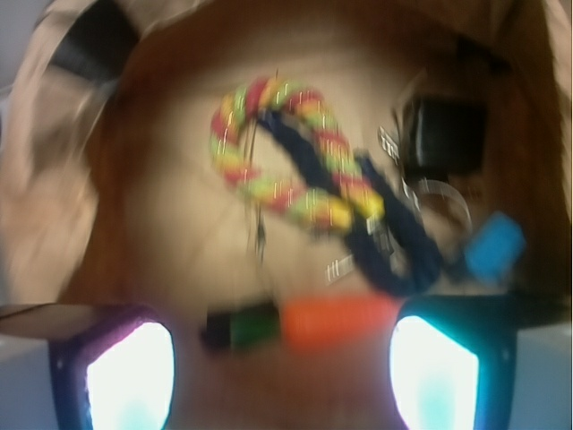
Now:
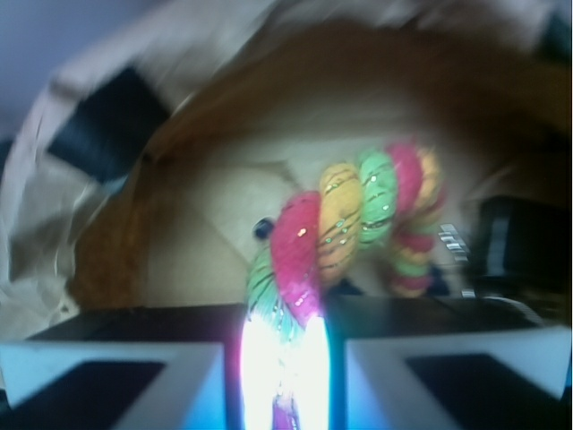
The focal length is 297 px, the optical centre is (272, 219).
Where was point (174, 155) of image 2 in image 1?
[133, 93]
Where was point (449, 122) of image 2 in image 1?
[375, 40]
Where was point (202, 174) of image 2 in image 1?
[163, 107]
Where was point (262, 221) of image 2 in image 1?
hidden
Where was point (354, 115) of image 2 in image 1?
[293, 39]
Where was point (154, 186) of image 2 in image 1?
[119, 124]
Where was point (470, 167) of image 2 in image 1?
[395, 77]
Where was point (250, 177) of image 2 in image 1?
[207, 105]
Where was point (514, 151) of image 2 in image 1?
[430, 61]
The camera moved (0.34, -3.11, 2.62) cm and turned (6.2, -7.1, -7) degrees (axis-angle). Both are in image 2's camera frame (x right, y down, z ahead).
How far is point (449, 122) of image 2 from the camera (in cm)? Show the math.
Match in image 1: (375, 40)
Lens distortion: too large to triangulate
Estimated depth ≈ 15.7 cm
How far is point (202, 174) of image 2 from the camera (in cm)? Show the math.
Match in image 1: (163, 107)
Lens distortion: small
Without the rotation = (163, 107) rotated by (-6.2, 7.1, 7) degrees = (217, 136)
Parallax in y = 136 − 174 = -38 px
Pixels from centre = 136 − 219 = -83 px
Depth = (focal length × move down − pixels from centre × move ahead) ÷ parallax = (297 × (-3.11) − (-83) × 2.62) ÷ (-38) = (-923.67 − (-217.46)) ÷ (-38) = -706.21 ÷ (-38) = 18.6 cm
